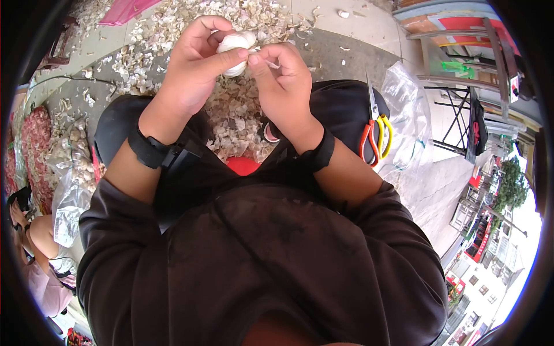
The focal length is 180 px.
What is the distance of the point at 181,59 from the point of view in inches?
5.46

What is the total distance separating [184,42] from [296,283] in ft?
0.88

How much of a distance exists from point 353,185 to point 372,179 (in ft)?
0.15

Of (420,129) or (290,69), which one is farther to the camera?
(420,129)

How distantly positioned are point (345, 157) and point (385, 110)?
15.4cm

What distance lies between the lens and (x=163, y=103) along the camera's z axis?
15.4cm

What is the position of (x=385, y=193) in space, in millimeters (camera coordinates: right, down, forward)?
(191, 37, 268)

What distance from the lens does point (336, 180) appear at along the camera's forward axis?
0.26 m

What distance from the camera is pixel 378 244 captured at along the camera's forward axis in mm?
174

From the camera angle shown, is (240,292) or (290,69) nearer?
(240,292)

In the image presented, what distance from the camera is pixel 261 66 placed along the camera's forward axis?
0.610 ft

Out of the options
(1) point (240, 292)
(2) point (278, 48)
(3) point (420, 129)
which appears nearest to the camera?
(1) point (240, 292)

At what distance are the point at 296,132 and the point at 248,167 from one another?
47.8 cm

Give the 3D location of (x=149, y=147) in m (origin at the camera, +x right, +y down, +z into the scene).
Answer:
(-0.150, -0.029, 0.169)

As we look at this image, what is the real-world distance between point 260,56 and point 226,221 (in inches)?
7.94

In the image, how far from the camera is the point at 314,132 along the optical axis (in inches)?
9.55

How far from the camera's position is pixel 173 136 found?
19.1cm

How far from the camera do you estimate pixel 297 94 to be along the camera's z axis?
0.20 metres

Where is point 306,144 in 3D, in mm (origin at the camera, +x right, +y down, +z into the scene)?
(43, -38, 248)

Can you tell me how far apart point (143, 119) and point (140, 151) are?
0.04 metres

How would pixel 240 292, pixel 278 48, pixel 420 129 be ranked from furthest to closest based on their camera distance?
pixel 420 129 → pixel 278 48 → pixel 240 292

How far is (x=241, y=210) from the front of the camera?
219 mm
